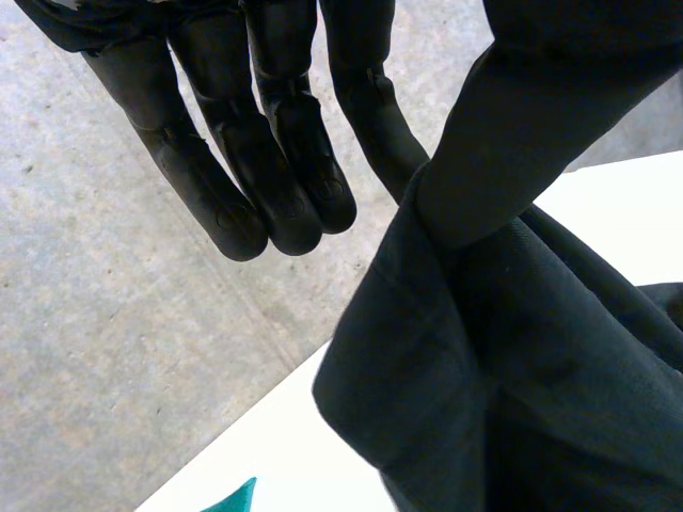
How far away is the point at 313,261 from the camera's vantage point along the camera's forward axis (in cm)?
77.6

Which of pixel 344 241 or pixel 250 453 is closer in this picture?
pixel 250 453

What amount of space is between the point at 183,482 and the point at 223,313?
0.268 m

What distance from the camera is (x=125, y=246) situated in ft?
2.094

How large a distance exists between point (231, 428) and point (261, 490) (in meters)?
0.209

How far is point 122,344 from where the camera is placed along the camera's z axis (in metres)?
0.637

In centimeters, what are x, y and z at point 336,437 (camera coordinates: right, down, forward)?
(-0.7, 23.0, 53.8)

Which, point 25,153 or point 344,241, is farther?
point 344,241

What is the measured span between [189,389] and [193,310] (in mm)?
130

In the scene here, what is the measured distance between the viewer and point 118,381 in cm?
63.5

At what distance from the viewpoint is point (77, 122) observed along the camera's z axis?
23.70 inches

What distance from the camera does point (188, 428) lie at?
0.685 meters

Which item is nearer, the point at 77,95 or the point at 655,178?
the point at 77,95

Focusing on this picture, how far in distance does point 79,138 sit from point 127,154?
65 mm

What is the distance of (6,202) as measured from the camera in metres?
0.568

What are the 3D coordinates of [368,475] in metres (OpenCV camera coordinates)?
(0.028, 0.234, 0.451)

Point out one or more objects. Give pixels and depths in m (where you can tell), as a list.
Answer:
- teal scrap (241, 497): 0.520 m
- garment (513, 351)

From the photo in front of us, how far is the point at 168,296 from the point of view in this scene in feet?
2.188
